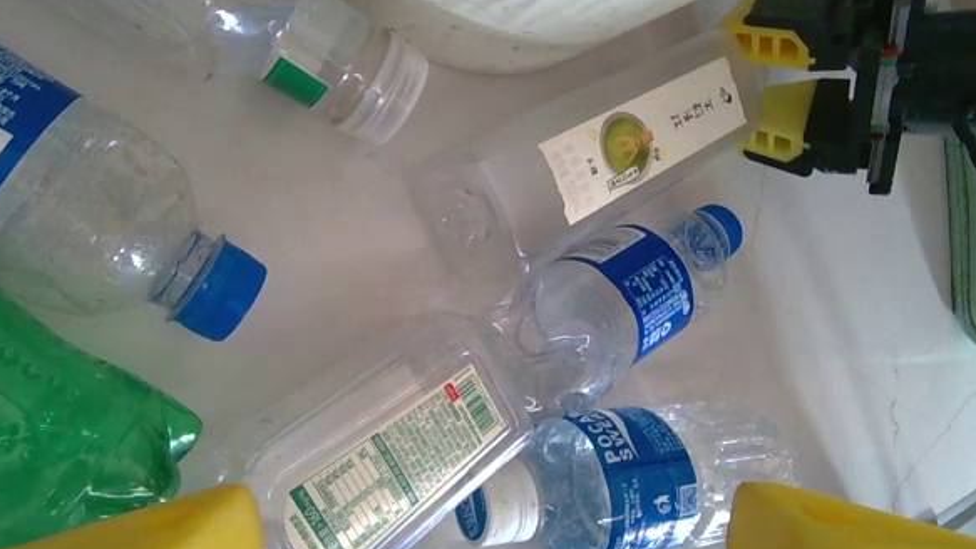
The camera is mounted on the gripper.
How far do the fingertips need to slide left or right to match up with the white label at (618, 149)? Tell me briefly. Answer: It comes to 5.2 centimetres to the right.
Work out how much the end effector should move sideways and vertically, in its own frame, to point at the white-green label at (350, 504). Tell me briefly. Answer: Move 4.1 centimetres to the left and 7.4 centimetres down.
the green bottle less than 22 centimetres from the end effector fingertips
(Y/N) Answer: Y
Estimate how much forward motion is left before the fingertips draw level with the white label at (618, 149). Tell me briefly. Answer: 19.3 centimetres.
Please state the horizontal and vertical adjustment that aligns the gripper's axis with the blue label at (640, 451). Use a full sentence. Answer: It's 5.9 centimetres to the right and 10.1 centimetres down in the gripper's frame.
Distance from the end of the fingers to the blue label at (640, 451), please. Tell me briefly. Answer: The gap is 17.6 centimetres.
